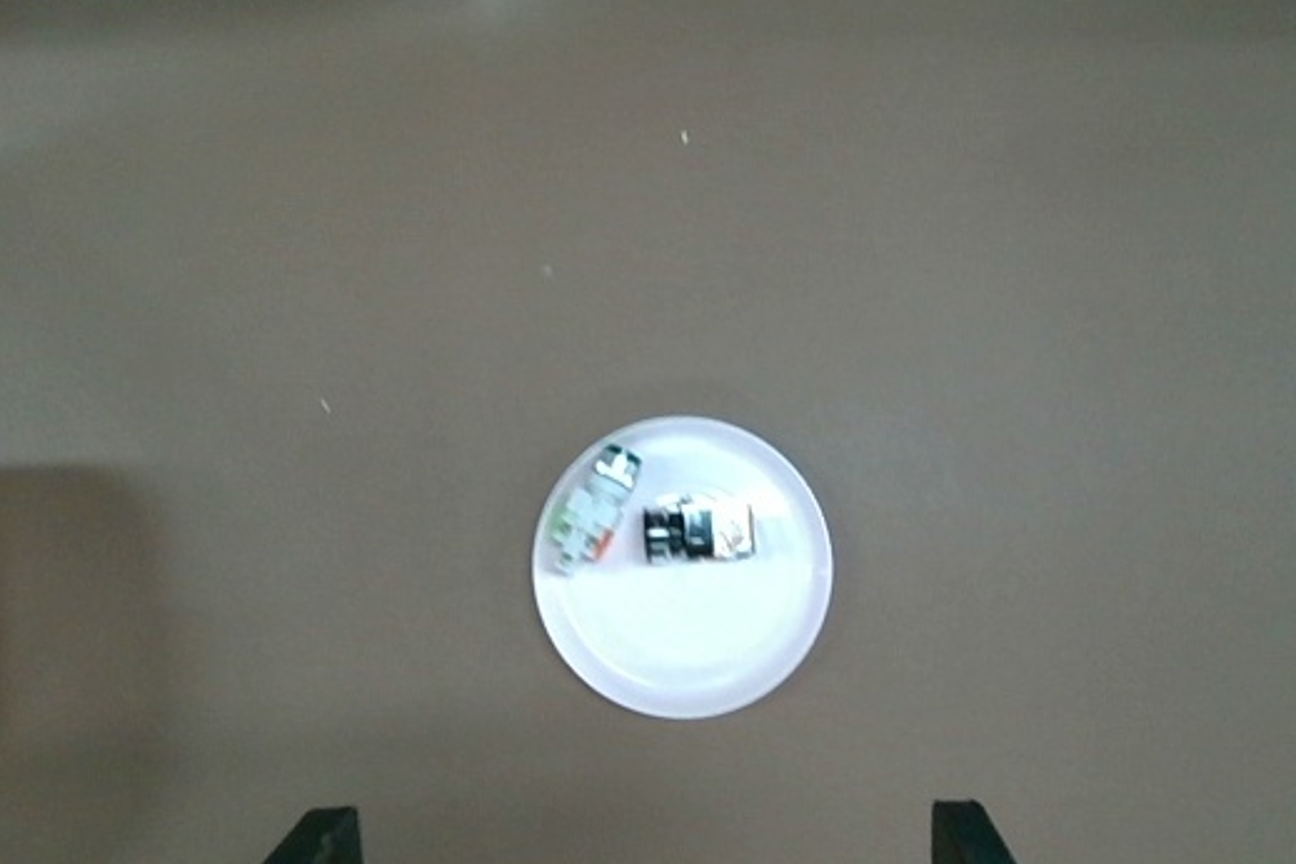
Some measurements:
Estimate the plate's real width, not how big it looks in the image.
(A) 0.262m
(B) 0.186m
B
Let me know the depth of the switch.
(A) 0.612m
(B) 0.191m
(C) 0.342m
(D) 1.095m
A
